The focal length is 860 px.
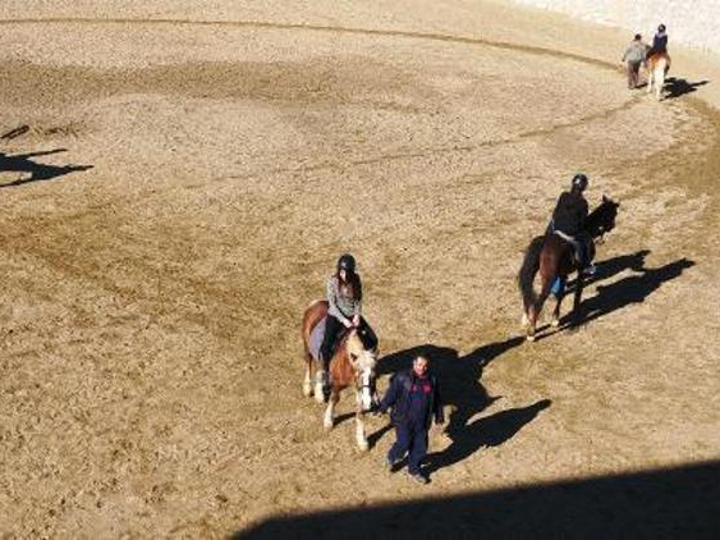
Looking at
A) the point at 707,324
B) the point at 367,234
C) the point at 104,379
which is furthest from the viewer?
the point at 367,234

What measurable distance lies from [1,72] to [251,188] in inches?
562

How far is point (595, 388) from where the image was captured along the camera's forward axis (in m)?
14.4

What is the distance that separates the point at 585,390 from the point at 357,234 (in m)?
7.56

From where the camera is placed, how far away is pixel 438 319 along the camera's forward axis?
16607mm

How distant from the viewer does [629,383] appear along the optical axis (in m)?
14.6

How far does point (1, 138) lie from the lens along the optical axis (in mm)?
25263

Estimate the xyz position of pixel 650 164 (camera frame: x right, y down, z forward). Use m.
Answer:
(8.51, -3.10, 25.77)

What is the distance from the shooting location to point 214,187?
2247 centimetres

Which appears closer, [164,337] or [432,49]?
[164,337]

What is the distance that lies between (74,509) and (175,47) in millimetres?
27519

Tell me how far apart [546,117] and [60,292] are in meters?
18.9

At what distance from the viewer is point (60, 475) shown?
1174cm

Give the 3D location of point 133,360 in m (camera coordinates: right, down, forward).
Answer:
(-3.88, 1.55, 14.63)

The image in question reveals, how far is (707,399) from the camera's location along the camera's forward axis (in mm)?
14162

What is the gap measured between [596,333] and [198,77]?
20615 mm

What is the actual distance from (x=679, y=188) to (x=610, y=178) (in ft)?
5.98

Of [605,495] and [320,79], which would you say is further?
[320,79]

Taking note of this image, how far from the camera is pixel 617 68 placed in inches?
1458

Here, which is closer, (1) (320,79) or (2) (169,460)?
(2) (169,460)

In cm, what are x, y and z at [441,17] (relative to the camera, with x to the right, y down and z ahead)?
(403, -1248, 4284)

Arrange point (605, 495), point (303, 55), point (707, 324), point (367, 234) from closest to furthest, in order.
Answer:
point (605, 495)
point (707, 324)
point (367, 234)
point (303, 55)

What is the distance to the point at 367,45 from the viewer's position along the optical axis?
3765 centimetres
